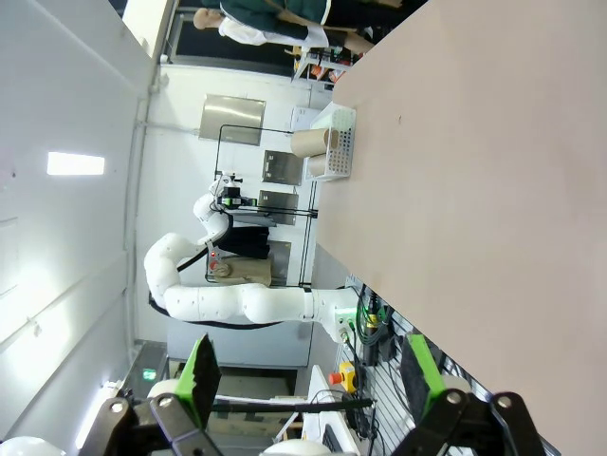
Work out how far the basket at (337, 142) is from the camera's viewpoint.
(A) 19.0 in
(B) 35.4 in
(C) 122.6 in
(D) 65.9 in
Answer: B
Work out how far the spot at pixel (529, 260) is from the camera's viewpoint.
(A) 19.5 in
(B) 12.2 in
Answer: B
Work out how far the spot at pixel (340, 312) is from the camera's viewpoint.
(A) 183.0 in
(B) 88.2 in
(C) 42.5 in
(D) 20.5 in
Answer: C
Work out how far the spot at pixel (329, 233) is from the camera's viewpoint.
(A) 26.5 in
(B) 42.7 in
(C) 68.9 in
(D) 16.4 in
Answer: B
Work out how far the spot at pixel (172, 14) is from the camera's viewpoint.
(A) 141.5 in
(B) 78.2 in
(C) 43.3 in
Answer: A
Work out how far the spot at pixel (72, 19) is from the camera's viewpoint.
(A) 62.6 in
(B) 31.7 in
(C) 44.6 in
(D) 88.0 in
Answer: A
